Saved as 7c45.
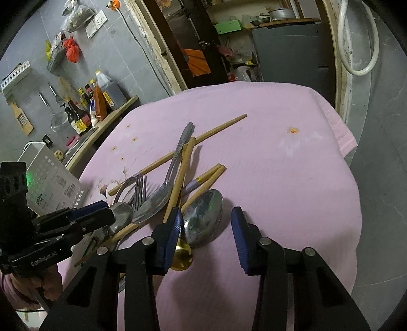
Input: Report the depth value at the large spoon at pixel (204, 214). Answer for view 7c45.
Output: approximately 11.0 cm
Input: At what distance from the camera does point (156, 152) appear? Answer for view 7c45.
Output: approximately 21.5 cm
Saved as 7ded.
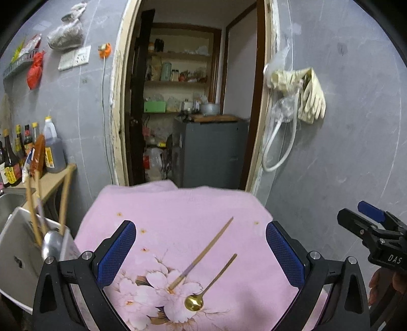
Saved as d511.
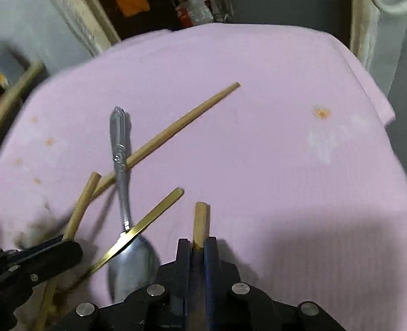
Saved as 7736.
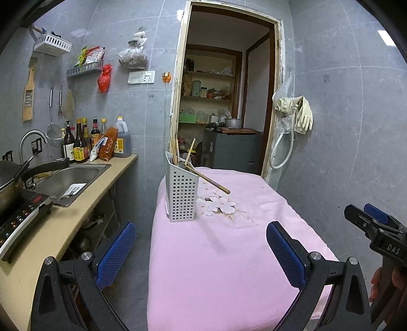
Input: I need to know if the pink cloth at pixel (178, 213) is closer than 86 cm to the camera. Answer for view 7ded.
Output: yep
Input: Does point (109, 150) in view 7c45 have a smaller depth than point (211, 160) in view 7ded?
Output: yep
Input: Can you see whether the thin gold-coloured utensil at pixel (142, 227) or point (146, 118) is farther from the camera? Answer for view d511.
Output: point (146, 118)
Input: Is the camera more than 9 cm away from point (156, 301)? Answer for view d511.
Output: nope
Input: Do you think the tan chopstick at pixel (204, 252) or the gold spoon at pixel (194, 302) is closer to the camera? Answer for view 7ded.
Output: the gold spoon
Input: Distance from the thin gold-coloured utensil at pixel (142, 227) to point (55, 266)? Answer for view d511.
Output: approximately 6.1 cm
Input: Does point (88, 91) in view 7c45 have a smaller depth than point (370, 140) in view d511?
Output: nope
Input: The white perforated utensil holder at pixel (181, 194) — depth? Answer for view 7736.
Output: approximately 38.3 cm
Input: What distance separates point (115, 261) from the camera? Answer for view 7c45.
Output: approximately 6.1 cm
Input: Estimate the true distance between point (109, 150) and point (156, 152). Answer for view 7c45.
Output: approximately 16.3 cm
